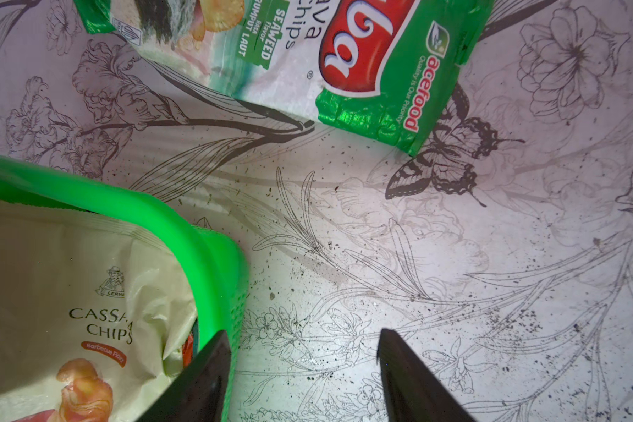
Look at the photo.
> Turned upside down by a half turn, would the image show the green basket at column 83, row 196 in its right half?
Yes.
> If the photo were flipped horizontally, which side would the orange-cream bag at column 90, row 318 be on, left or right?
Right.
